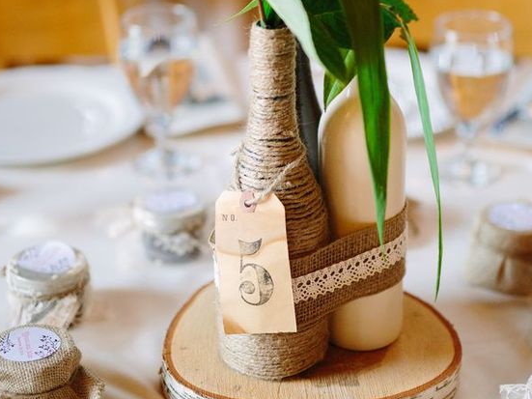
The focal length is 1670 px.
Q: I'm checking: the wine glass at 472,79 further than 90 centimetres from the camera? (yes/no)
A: Yes
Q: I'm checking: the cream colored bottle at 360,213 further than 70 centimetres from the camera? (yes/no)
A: Yes
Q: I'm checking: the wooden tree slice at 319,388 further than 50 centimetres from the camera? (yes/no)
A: Yes
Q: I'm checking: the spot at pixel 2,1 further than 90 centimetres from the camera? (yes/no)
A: Yes
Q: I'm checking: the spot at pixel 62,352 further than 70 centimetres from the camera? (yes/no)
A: Yes
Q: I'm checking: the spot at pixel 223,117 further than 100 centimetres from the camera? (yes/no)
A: Yes
